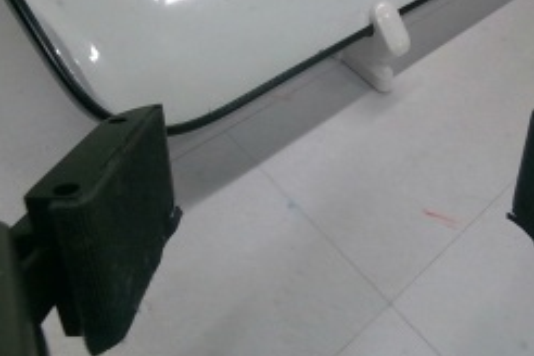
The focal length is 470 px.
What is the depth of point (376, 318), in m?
0.16
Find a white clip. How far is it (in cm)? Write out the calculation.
Pixel: (370, 55)
Edge pixels: (362, 77), (401, 19)
Span in the image = sqrt((401 - 362)^2 + (77 - 19)^2) = 70 px
Physical span: about 3.1 cm
Distance = focal length * physical span / span in the image = 470 * 3.1 / 70 = 20.8 cm
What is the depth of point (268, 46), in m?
0.17
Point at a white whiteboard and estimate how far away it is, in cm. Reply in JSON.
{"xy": [183, 7], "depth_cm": 14.9}
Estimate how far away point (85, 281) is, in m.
0.07
